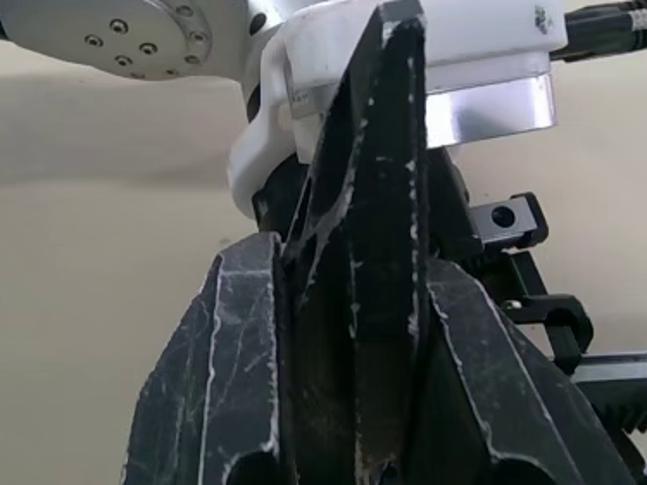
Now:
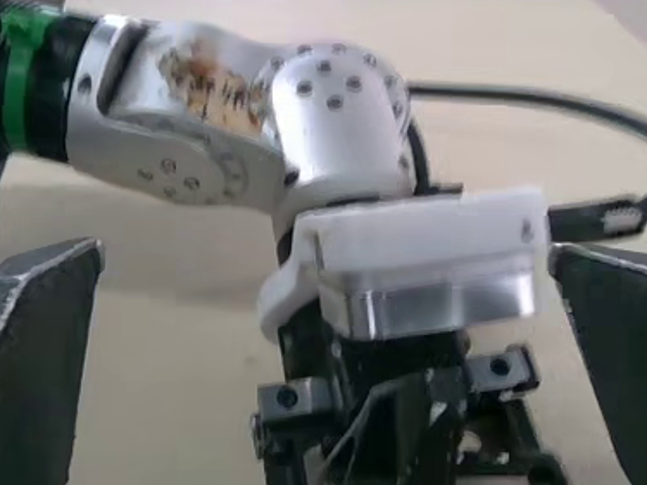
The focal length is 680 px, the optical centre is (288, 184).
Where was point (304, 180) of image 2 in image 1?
[272, 23]
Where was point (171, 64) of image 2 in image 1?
out of view
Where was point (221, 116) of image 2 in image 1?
out of view
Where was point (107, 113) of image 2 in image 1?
out of view
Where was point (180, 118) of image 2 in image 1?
out of view
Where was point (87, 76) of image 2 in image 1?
out of view
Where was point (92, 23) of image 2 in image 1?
out of view
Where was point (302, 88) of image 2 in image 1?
out of view
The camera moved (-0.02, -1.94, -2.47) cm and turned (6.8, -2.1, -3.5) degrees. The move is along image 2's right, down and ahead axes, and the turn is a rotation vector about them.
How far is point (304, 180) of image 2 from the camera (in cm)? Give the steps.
In image 1: (272, 23)
Lens distortion: small
Without the rotation = (272, 23) rotated by (-6.8, 2.1, 3.5) degrees = (304, 106)
Parallax in y = 106 - 180 = -74 px
Pixels from centre = 106 - 184 = -78 px
Depth = (focal length * move down - pixels from centre * move ahead) / parallax = (680 * (-1.94) - (-78) * (-2.47)) / (-74) = (-1319.2 - 192.66) / (-74) = -1511.86 / (-74) = 20.4 cm
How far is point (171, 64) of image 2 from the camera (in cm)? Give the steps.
In image 1: out of view, so can't triangulate
Estimated depth ~ 23.0 cm
